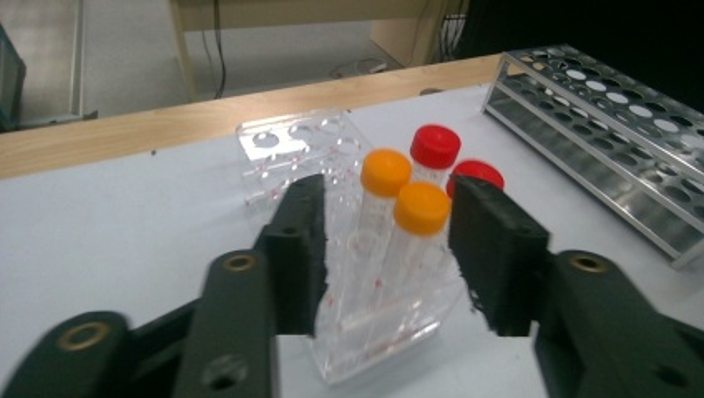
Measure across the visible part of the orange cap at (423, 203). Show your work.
True size: about 2.0 cm
Edges: (414, 232), (429, 185)
Size in the image = sqrt((429 - 414)^2 + (232 - 185)^2) = 49 px
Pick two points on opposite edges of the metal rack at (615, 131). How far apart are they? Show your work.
True size: about 11.4 cm
Edges: (579, 182), (654, 91)
Size in the image = sqrt((654 - 579)^2 + (182 - 91)^2) = 118 px
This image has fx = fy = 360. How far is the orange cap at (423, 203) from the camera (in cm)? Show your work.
Depth = focal length * true size / size in the image = 360 * 2.0 / 49 = 14.7 cm
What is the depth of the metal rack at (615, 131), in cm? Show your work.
Depth = focal length * true size / size in the image = 360 * 11.4 / 118 = 34.8 cm
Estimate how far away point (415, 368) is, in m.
0.211
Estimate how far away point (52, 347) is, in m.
0.055
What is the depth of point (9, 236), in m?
0.246
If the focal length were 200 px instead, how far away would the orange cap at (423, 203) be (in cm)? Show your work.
Depth = focal length * true size / size in the image = 200 * 2.0 / 49 = 8.2 cm
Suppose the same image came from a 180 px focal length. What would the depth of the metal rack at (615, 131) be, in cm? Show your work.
Depth = focal length * true size / size in the image = 180 * 11.4 / 118 = 17.4 cm
